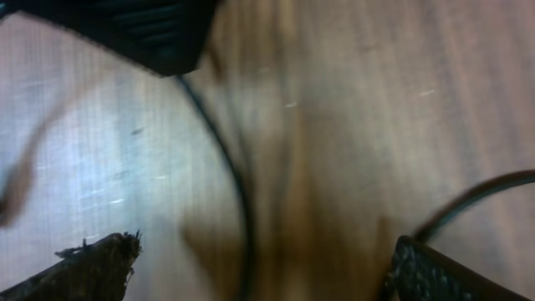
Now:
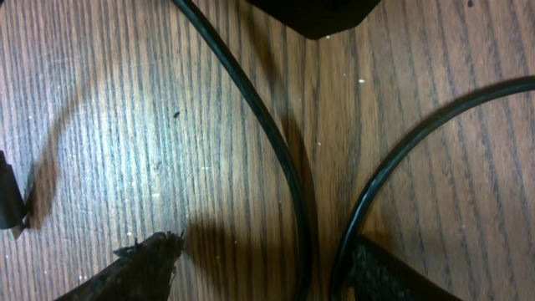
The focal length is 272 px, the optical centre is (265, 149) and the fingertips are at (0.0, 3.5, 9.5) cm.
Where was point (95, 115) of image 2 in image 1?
[63, 132]
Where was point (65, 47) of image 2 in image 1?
[38, 72]
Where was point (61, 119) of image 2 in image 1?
[31, 135]
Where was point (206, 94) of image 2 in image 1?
[161, 115]
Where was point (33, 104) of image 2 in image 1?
[6, 122]
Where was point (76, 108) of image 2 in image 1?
[46, 125]
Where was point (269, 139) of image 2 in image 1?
[219, 153]
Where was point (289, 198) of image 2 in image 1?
[236, 204]
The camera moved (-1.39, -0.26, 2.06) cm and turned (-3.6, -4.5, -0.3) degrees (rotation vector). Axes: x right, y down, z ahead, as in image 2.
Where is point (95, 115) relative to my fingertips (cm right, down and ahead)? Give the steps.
Same point in image 1: (63, 132)
Lens distortion: small
Without the rotation = (63, 132) rotated by (3.6, 4.5, 0.3) degrees = (93, 115)
Parallax in x = 93 − 95 = -2 px, too small to triangulate
Estimated depth ≈ 10.9 cm
Right of the camera = (x − centre x) × depth ÷ focal length = (95 − 265) × 10.9 ÷ 272 = -6.8 cm
Down from the camera = (y − centre y) × depth ÷ focal length = (115 − 149) × 10.9 ÷ 272 = -1.4 cm
Offset = (right, down, depth) − fingertips = (-6.8, -1.4, 10.9) − (0.0, 3.5, 9.5) = (-6.8, -4.9, 1.4) cm
Is that point where the fingertips would close? no
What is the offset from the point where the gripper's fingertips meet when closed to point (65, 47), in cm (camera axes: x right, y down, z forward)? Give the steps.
Same point in image 1: (38, 72)
Lens distortion: small, but the parallax is too slight for a reliable depth
Estimated depth ≈ 10.9 cm
Right of the camera = (x − centre x) × depth ÷ focal length = (65 − 265) × 10.9 ÷ 272 = -8.0 cm
Down from the camera = (y − centre y) × depth ÷ focal length = (47 − 149) × 10.9 ÷ 272 = -4.1 cm
Offset = (right, down, depth) − fingertips = (-8.0, -4.1, 10.9) − (0.0, 3.5, 9.5) = (-8.0, -7.6, 1.4) cm
Is that point where the fingertips would close? no
